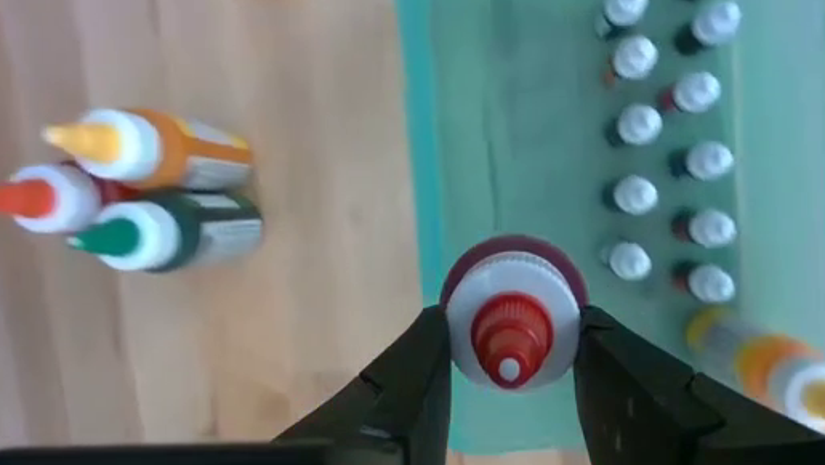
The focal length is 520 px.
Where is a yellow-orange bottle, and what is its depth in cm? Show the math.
Position in the image: (144, 148)
Edges: (138, 186), (156, 113)
Size in the image = sqrt((156 - 138)^2 + (186 - 113)^2) = 75 px
Actual size: about 3.2 cm
Depth = focal length * actual size / size in the image = 520 * 3.2 / 75 = 22.2 cm
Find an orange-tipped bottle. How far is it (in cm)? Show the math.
Position in the image: (52, 196)
Edges: (52, 164), (52, 231)
Size in the image = 231 - 164 = 67 px
Actual size: about 2.6 cm
Depth = focal length * actual size / size in the image = 520 * 2.6 / 67 = 20.2 cm
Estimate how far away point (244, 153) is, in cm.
28.6
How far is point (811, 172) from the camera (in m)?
0.292
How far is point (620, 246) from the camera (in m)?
0.267
